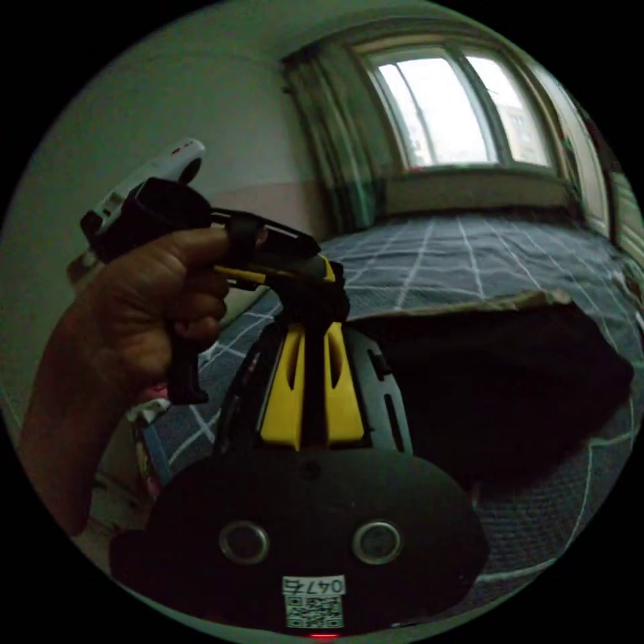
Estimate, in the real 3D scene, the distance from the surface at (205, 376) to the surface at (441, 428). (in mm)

553 millimeters

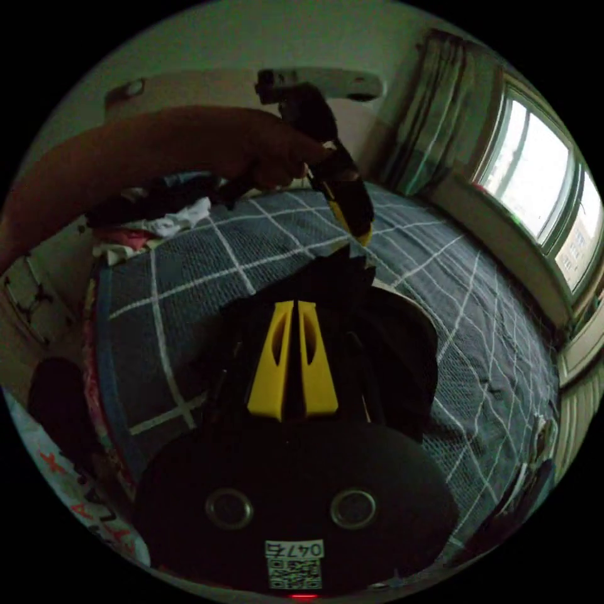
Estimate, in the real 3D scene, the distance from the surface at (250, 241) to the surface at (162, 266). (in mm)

239 millimeters

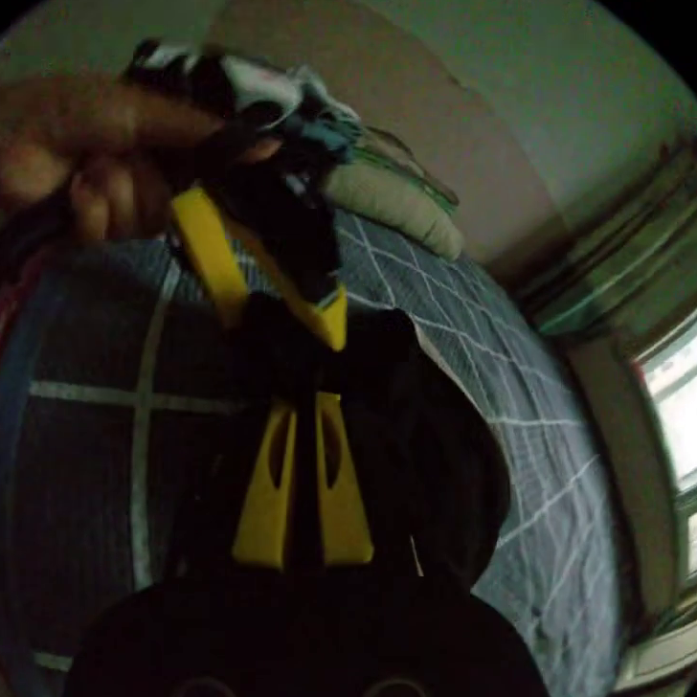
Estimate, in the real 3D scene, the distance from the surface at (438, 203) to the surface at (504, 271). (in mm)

1171 millimeters

